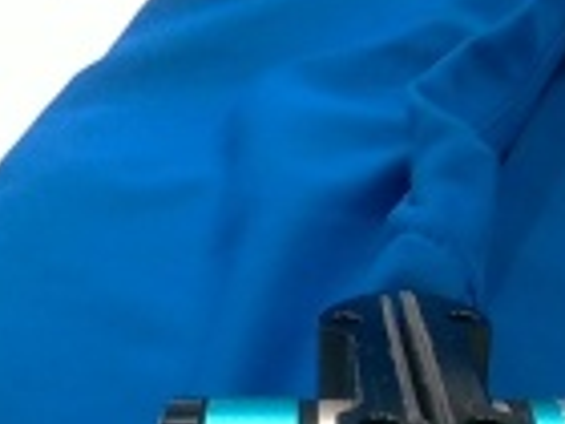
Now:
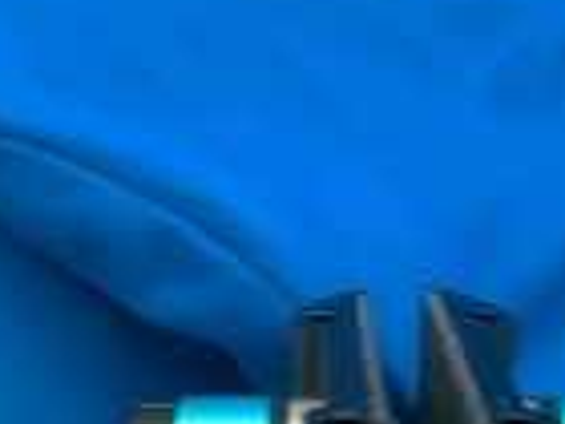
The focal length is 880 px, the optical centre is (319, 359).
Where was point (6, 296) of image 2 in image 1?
out of view
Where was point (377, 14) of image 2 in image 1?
hidden
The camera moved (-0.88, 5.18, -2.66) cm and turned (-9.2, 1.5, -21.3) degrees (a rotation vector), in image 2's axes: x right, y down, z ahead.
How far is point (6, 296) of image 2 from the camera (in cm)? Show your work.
Same point in image 1: out of view, so can't triangulate
Depth by eye ≈ 15.0 cm
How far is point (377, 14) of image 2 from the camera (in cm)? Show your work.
Same point in image 1: hidden, so can't triangulate
Depth by eye ≈ 18.5 cm
